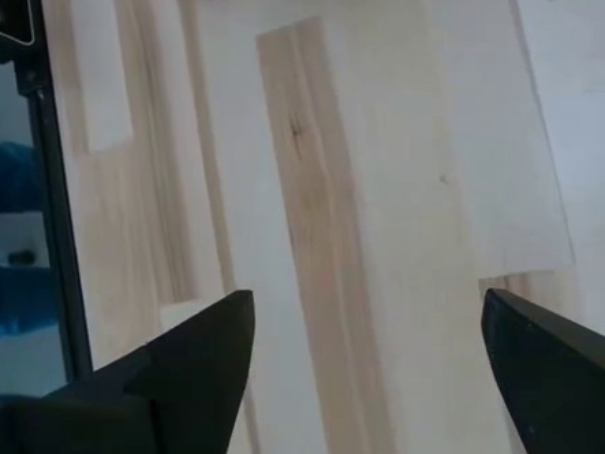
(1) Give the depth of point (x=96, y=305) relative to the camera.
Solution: 27.7 cm
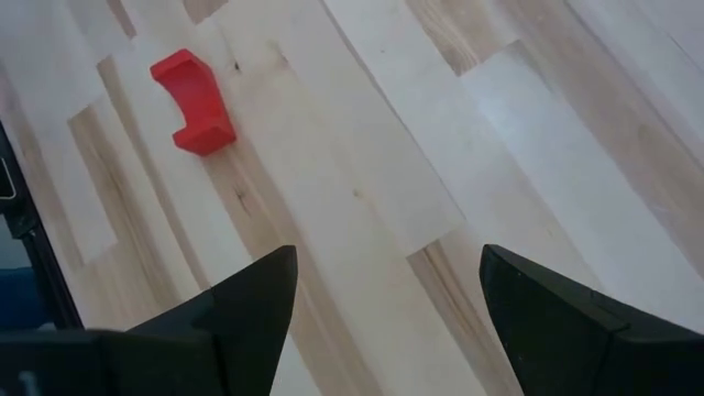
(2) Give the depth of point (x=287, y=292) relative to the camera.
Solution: 9.5 cm
